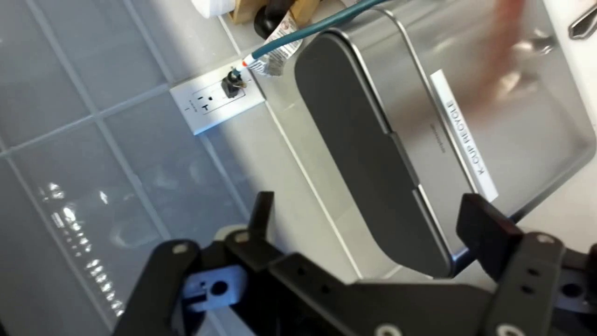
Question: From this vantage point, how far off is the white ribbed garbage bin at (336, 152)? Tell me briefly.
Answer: This image doesn't seem to have a white ribbed garbage bin in it.

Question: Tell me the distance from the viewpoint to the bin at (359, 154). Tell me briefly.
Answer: 12 inches or so.

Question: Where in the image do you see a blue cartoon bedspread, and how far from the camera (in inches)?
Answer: I can't spot any blue cartoon bedspread.

